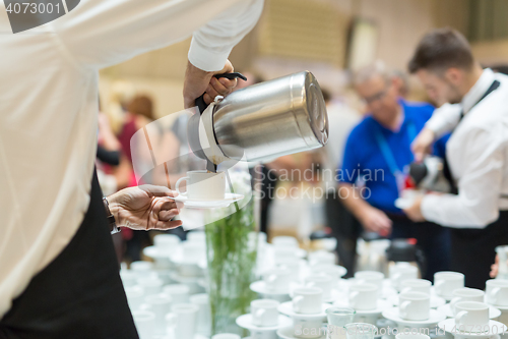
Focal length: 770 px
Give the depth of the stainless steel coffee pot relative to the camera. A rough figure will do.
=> around 5 feet
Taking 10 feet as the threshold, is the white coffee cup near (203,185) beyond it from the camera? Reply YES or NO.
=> NO
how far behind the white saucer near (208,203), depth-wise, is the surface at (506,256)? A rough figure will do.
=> around 2 feet
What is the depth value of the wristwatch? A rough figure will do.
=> around 5 feet
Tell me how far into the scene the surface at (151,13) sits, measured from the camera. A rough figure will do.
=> around 4 feet
